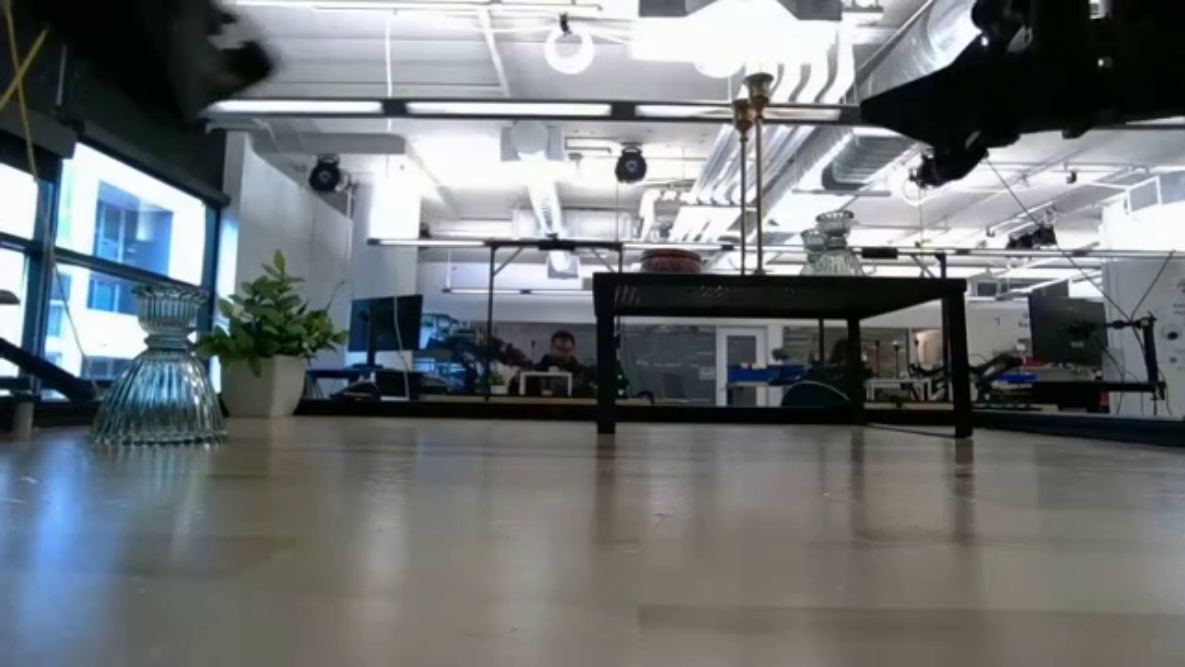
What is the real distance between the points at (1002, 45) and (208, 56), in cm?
49.4
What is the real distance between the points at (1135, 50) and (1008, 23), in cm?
7.6
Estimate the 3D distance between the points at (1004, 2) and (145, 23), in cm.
49.6
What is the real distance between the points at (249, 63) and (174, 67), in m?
0.12
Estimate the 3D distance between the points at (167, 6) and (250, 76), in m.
0.11
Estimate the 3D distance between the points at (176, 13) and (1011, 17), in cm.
48.7
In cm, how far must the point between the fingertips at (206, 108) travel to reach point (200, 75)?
1.2
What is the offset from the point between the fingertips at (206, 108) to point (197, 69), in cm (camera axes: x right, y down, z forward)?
0.0, -1.3, -0.6
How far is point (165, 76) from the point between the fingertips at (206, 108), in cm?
1.6
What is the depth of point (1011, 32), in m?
0.41
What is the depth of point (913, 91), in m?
0.42
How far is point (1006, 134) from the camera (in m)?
0.42
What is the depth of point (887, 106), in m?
0.43
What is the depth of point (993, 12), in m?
0.42
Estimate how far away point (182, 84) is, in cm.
23.4
